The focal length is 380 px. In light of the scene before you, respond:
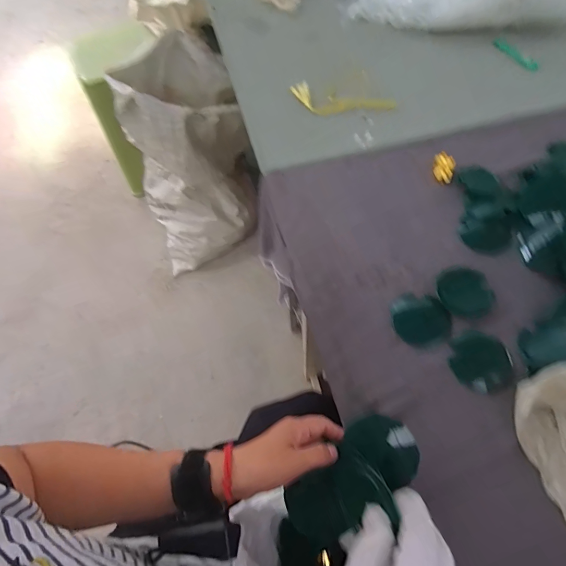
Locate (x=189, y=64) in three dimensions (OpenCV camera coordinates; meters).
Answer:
(-0.269, -0.627, 1.094)

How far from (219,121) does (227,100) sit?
0.120m

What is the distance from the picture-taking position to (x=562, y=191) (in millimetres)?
538

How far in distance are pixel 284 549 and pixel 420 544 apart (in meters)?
0.316

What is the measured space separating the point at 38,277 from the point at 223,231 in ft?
2.890

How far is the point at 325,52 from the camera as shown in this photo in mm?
917

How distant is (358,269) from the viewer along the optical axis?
536 millimetres

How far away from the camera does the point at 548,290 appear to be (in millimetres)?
511

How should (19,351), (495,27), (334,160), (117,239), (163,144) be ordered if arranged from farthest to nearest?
(117,239)
(19,351)
(163,144)
(495,27)
(334,160)

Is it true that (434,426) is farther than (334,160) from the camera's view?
No

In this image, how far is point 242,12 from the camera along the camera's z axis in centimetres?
102.0

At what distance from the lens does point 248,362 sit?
1156mm

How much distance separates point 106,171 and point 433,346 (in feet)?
5.234

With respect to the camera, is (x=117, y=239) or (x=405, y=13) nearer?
(x=405, y=13)

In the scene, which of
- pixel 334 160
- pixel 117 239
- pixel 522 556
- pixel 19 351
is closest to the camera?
pixel 522 556

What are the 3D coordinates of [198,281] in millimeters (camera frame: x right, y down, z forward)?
(-284, -6, 1283)

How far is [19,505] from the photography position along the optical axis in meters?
0.273

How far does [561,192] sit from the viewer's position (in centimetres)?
54.0

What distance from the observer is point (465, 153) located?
2.017 ft

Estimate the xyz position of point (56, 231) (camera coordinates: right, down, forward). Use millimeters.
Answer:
(-913, -208, 1539)

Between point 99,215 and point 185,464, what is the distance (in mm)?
1387

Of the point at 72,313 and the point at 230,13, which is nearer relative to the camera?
the point at 230,13

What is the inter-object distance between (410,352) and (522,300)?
179 millimetres
